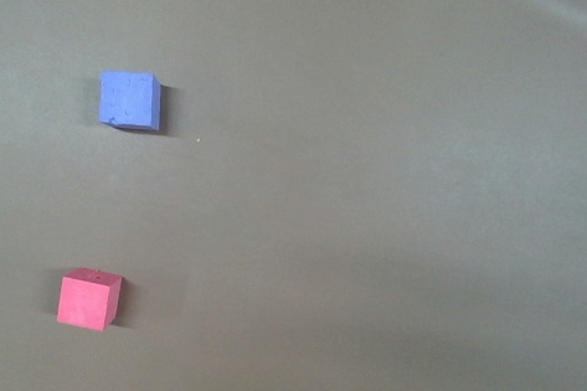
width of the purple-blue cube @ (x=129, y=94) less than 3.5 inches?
yes

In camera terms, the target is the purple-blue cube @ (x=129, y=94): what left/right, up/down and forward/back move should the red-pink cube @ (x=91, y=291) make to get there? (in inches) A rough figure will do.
2 inches right, 9 inches up and 1 inch back

